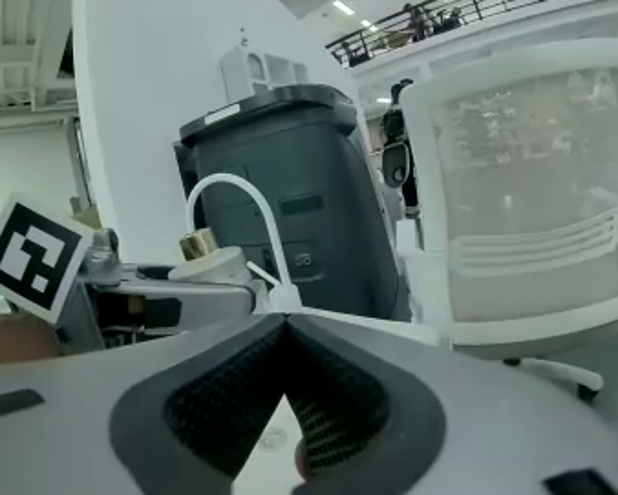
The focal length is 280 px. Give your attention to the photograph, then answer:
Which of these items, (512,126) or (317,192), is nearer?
(512,126)

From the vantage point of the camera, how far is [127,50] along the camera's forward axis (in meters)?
0.608

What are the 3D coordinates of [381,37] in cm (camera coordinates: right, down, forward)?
(157.0, -418.9, 448.0)

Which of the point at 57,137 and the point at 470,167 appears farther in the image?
the point at 57,137

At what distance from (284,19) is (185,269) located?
3.547m

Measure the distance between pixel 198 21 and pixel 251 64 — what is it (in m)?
0.601

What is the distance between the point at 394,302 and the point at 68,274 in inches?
37.26

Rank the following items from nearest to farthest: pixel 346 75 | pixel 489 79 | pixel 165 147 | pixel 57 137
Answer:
pixel 489 79 < pixel 165 147 < pixel 57 137 < pixel 346 75

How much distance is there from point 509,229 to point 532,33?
18.244 feet

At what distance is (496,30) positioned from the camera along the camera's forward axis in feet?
10.943

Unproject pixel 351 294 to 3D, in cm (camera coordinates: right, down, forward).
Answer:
(12.3, 13.9, 80.7)

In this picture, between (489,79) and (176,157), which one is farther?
(176,157)

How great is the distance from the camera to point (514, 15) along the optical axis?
3.028 m

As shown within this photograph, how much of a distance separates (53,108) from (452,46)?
6.430m

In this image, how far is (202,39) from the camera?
1.688 m

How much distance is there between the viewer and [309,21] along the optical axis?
4710 millimetres

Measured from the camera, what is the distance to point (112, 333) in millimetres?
167

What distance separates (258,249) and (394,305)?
19.53 inches

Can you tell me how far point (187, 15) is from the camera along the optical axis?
1.548 metres

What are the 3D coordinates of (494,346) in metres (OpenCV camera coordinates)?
(0.337, 0.194, 0.464)

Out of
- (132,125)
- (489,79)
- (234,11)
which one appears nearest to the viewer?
(489,79)

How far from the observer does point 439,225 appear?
19.51 inches

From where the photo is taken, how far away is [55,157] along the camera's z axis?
2.733 metres
